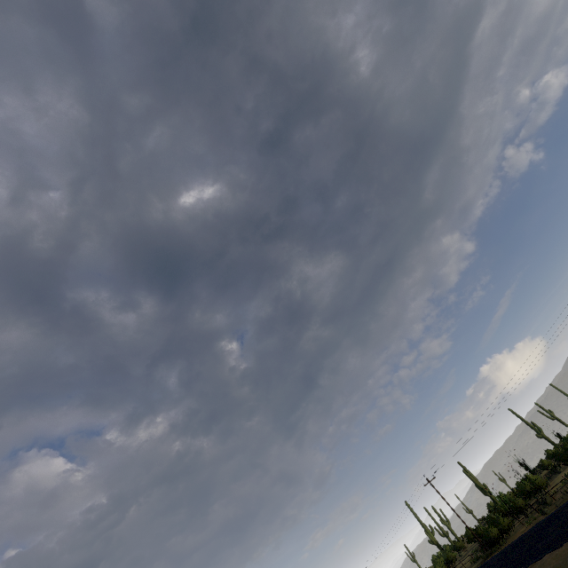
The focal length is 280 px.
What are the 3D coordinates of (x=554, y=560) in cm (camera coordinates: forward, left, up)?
(1509, -1436, -1469)

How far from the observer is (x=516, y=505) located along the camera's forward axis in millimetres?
32812

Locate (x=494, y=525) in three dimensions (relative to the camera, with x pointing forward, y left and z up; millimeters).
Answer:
(29922, -22208, -25480)

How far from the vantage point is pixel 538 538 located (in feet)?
66.3

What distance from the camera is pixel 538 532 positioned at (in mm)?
21453

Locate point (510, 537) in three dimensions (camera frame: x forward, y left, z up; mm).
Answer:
(28797, -22993, -25692)

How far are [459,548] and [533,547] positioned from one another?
4780 centimetres

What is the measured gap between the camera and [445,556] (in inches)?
1898

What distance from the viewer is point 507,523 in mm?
29594

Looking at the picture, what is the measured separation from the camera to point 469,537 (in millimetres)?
45438

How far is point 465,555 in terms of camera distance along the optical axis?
46.7m

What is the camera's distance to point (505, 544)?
2816cm

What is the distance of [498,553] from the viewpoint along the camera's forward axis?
27.0 meters

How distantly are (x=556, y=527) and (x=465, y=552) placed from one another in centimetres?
4440
